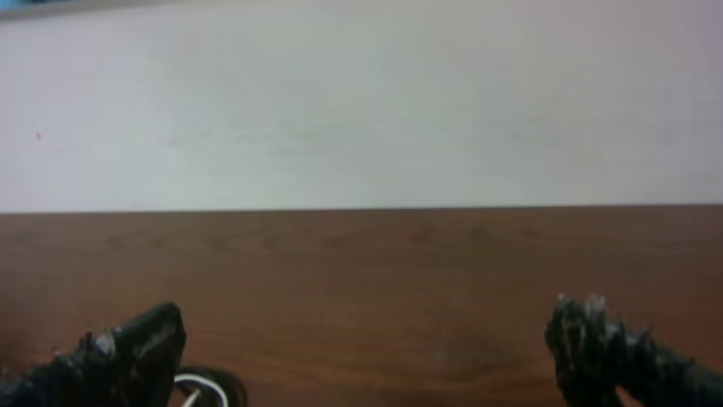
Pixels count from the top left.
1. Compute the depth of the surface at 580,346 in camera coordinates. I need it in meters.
0.082
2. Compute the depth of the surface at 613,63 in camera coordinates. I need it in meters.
0.502
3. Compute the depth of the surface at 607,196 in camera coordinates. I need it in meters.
0.595
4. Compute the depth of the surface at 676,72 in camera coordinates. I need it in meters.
0.498
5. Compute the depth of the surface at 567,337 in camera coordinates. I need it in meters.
0.087
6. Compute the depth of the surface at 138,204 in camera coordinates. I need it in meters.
0.724
